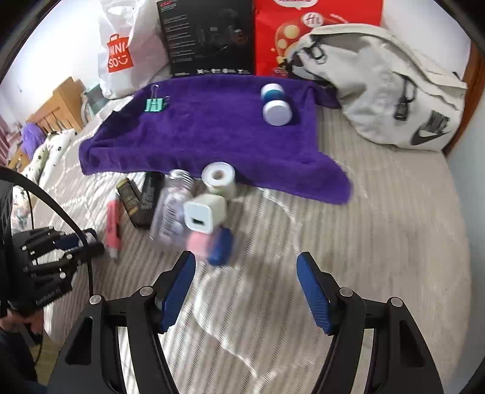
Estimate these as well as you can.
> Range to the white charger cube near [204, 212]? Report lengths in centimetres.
15.1 cm.
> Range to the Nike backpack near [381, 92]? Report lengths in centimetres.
15.9 cm.
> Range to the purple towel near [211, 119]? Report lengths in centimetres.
25.7 cm.
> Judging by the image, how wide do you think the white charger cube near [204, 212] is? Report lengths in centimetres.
3.7 cm.
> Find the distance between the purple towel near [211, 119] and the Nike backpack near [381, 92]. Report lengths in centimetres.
24.8 cm.
